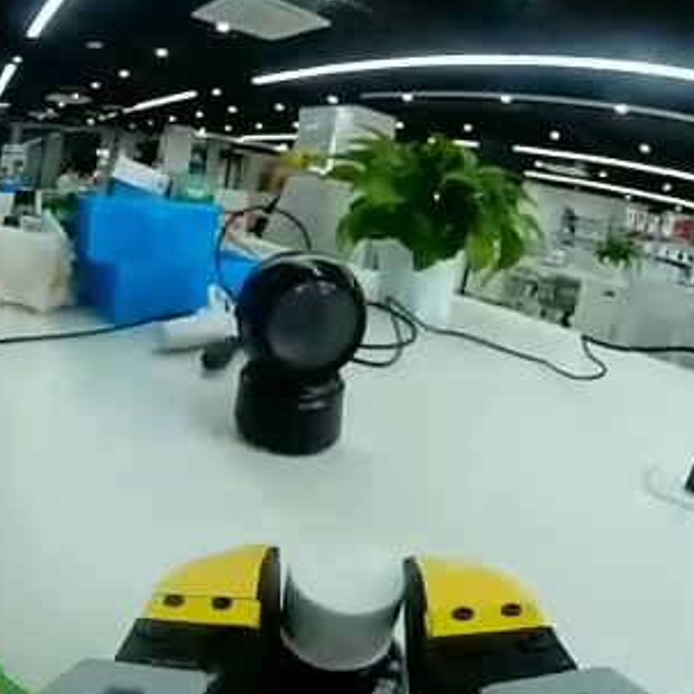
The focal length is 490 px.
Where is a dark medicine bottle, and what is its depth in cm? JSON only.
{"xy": [338, 672], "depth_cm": 8.7}
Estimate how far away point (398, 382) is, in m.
0.512
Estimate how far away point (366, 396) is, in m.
0.462
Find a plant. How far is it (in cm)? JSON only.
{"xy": [430, 201], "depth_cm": 71.6}
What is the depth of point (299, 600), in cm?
8.7
